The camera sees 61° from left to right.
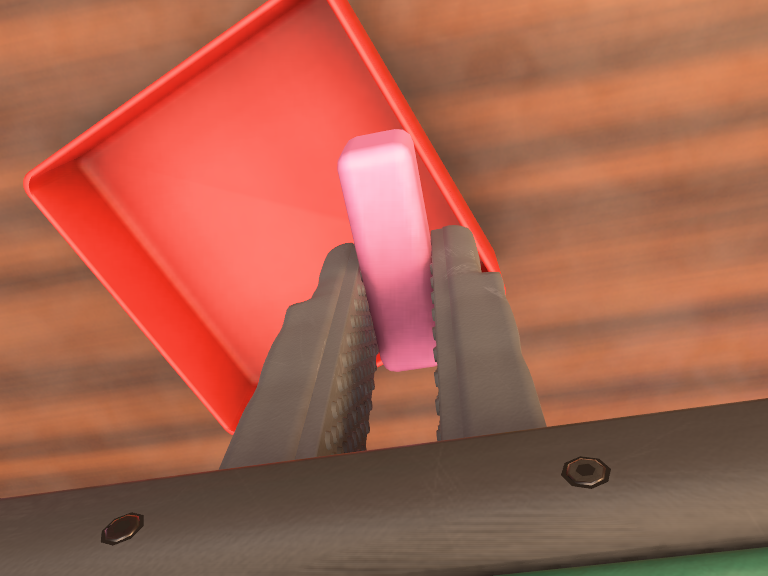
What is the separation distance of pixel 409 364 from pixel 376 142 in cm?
5.7

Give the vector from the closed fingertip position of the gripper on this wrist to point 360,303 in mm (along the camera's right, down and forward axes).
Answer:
(-12, 8, -32)

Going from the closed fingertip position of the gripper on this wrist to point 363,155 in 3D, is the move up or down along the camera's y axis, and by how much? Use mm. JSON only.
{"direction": "up", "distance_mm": 26}

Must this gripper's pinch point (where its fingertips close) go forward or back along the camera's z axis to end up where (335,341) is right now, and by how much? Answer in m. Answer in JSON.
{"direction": "back", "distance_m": 0.057}

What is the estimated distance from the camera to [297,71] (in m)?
0.306

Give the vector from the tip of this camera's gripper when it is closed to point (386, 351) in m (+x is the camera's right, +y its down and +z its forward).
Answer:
(-0.005, 0.020, -0.016)

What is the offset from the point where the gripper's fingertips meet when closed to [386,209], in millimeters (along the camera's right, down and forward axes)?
(-5, -14, -32)

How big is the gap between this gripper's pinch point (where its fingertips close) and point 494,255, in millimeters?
148

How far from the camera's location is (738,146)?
31.4cm

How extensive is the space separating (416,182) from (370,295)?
0.031m

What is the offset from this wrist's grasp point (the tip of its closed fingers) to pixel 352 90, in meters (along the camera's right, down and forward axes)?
(-0.021, -0.089, 0.123)

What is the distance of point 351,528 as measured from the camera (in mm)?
65

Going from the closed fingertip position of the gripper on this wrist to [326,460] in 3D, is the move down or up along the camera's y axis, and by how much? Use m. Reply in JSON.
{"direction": "down", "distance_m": 0.024}

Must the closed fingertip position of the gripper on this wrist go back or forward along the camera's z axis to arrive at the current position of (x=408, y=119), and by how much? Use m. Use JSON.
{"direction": "forward", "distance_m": 0.090}

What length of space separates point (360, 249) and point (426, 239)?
0.64 inches

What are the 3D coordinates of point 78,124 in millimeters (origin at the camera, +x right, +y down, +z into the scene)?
(-152, -81, 325)

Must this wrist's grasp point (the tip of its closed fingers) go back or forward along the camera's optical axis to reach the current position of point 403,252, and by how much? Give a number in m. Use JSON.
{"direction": "back", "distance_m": 0.028}

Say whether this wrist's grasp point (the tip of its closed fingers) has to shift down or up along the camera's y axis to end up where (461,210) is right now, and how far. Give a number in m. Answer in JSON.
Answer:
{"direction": "up", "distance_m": 0.030}

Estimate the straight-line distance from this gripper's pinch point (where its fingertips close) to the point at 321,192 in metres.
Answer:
0.155

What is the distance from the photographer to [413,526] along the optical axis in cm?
6.4
